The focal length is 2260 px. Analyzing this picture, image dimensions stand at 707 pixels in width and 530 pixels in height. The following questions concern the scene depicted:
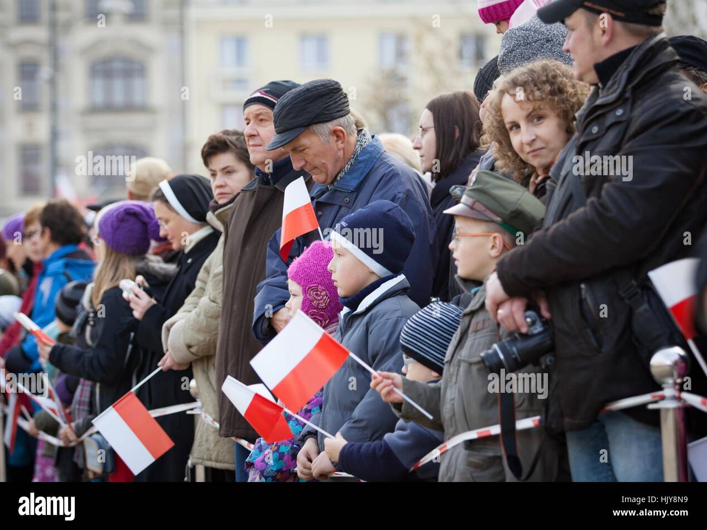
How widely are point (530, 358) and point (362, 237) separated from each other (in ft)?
7.37

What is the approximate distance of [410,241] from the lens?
9.43 m

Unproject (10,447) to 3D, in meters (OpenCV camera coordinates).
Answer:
(-2.50, 1.34, 16.52)

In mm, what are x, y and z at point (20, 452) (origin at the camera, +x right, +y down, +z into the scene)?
(-2560, 1445, 17390)

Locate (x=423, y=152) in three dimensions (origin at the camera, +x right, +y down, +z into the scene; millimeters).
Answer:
(356, -577, 11539)

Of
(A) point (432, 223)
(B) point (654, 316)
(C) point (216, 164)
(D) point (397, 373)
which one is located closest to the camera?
(B) point (654, 316)

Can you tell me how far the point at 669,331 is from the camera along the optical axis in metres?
6.81

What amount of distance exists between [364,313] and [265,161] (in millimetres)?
2908

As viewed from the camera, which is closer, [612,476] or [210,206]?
[612,476]

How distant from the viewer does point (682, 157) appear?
22.3ft

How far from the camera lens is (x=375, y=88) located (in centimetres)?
6353

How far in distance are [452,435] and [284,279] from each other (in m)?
3.12

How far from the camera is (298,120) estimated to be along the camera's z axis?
10500 millimetres

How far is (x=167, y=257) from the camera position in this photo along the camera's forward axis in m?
14.4

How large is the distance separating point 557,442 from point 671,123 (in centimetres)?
118

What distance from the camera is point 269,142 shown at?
37.5 feet

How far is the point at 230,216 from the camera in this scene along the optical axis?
1230cm

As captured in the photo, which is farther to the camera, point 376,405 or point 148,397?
point 148,397

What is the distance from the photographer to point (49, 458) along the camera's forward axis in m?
16.0

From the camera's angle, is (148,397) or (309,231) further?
(148,397)

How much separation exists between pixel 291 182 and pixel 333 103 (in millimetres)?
896

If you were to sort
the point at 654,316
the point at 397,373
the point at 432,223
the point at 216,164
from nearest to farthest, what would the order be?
1. the point at 654,316
2. the point at 397,373
3. the point at 432,223
4. the point at 216,164

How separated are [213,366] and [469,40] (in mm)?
65006
